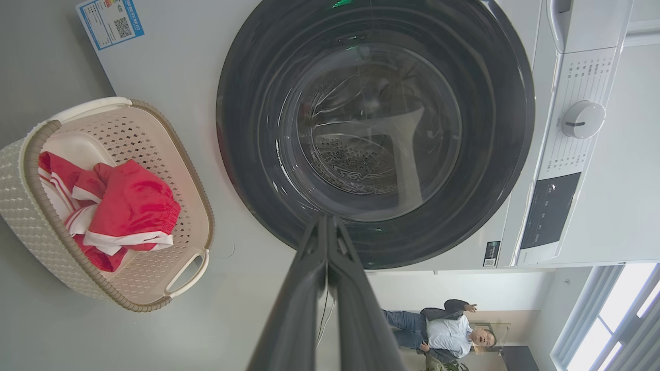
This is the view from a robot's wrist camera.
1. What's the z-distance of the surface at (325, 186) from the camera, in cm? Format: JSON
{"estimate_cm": 48.1}
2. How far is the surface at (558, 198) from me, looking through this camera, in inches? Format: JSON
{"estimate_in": 14.8}
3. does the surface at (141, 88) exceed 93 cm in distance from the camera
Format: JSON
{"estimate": false}
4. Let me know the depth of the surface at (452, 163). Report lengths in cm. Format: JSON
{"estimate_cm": 37.7}
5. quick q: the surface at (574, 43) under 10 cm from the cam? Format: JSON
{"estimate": false}
